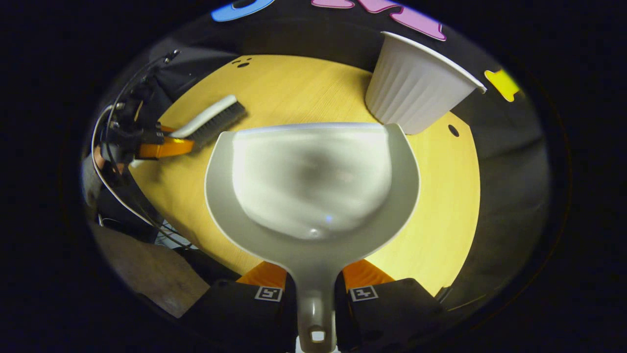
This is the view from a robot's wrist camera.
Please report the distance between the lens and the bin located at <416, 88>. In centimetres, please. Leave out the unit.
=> 16.8
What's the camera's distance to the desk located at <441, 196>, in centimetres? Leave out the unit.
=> 25.4
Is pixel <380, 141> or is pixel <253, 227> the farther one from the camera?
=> pixel <380, 141>
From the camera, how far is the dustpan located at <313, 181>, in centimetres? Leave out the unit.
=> 15.4
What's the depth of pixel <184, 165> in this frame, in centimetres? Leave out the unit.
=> 26.6
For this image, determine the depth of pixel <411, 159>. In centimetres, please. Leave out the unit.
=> 12.8
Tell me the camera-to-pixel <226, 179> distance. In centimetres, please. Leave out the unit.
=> 14.9
